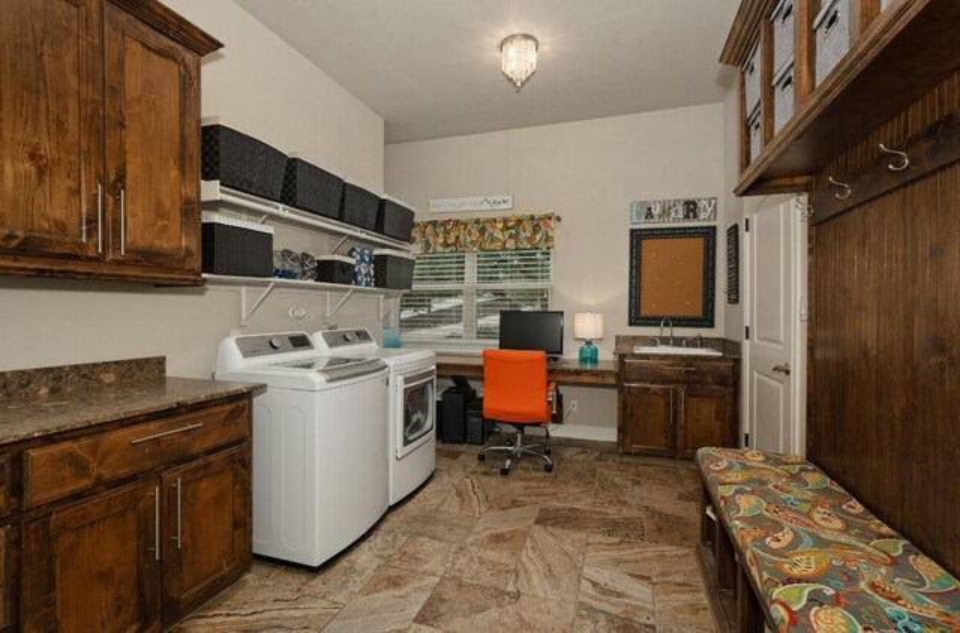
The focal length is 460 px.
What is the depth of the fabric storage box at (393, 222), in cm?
363.9
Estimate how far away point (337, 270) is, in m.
3.018
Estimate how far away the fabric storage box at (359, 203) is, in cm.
322.5
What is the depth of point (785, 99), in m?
1.642
